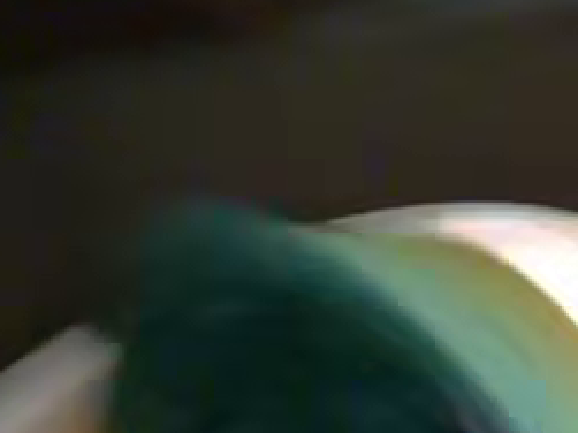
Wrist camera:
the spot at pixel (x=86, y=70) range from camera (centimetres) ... 8.5
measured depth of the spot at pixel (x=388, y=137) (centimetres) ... 10.8
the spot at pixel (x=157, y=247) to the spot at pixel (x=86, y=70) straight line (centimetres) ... 2.4
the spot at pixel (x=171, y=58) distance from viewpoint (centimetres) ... 9.0
